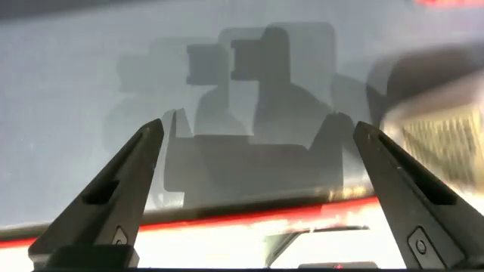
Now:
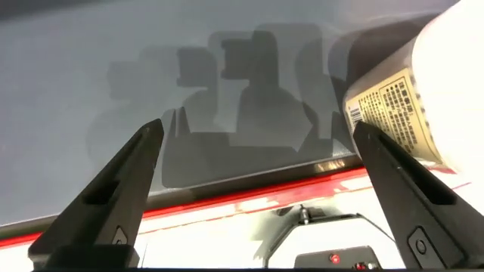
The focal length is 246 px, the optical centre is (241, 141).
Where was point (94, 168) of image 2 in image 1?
hidden
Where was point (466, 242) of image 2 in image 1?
on the gripper
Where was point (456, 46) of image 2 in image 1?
out of view
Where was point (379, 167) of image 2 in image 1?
on the gripper
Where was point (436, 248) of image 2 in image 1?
on the gripper
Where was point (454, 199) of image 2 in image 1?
on the gripper
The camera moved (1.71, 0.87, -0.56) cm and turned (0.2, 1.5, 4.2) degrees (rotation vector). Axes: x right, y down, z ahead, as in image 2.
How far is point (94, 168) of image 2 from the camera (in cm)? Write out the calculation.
Match in image 1: hidden, so can't triangulate
Estimated depth ≈ 14.9 cm
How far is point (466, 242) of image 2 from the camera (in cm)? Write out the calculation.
Match in image 1: it moves with the camera, so can't triangulate
Estimated depth ≈ 6.6 cm
